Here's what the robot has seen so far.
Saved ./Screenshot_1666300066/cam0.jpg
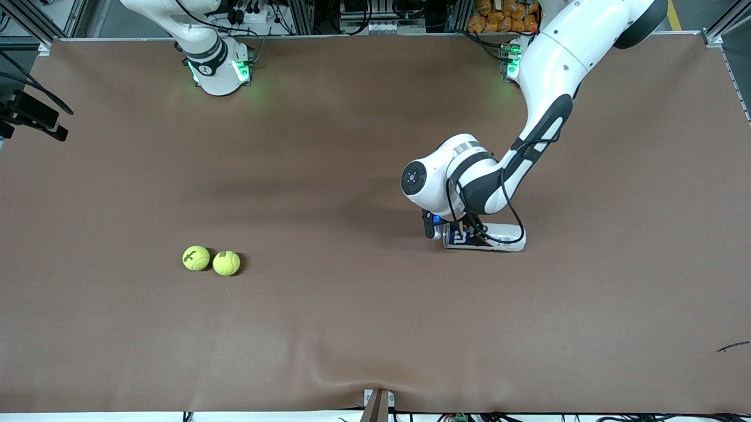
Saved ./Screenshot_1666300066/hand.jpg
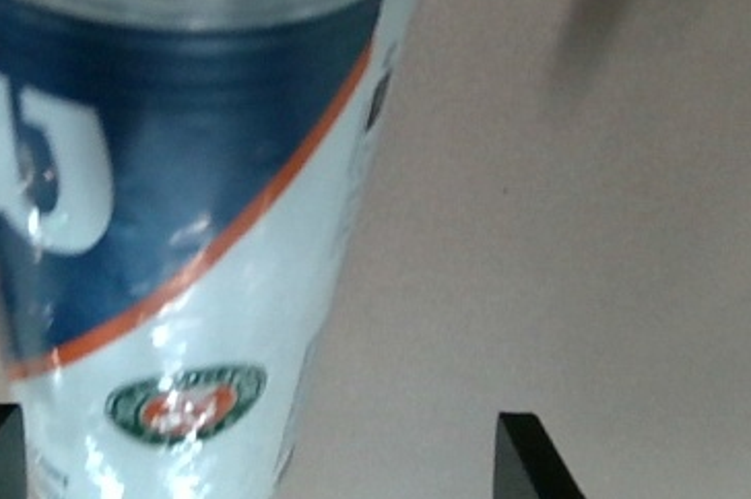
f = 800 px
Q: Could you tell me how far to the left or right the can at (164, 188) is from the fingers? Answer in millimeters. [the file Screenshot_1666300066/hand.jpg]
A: Left: 8 mm.
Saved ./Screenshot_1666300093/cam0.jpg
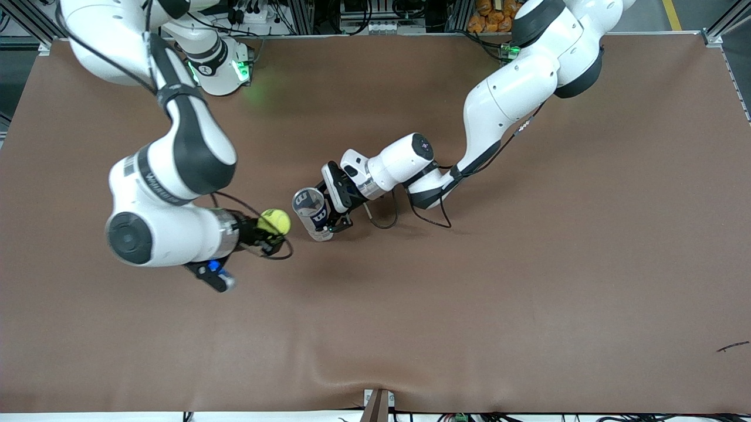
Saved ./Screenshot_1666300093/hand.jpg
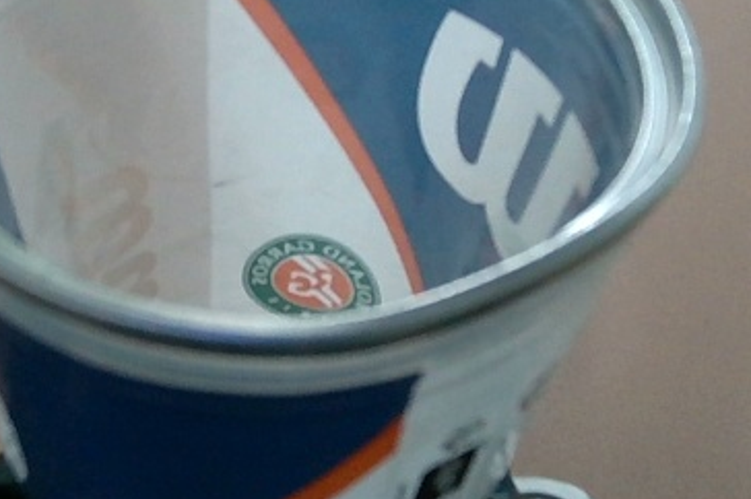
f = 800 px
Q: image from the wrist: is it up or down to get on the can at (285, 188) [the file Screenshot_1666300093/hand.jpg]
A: Up.
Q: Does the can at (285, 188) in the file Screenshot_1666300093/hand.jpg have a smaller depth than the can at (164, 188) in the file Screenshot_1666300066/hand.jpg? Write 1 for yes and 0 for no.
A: 0
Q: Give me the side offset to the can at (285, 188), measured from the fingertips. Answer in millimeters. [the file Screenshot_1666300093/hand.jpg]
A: Right: 5 mm.
